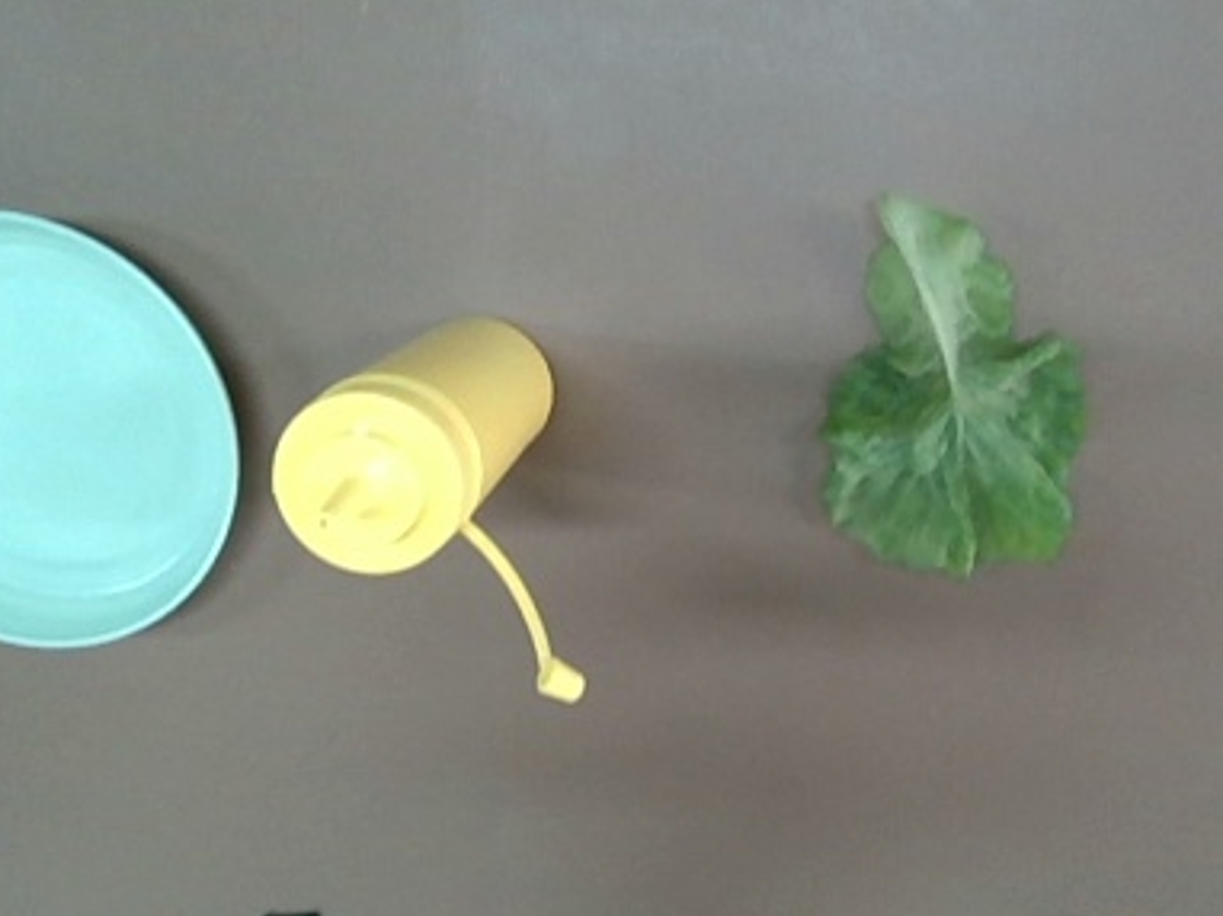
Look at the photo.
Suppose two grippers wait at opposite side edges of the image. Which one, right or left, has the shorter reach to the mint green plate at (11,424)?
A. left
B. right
A.
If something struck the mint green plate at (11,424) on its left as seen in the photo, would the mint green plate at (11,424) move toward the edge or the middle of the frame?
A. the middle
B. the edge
A.
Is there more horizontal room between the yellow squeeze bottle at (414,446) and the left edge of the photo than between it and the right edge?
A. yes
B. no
B.
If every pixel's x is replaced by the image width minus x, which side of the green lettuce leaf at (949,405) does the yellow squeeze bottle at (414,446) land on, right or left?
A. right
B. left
A.
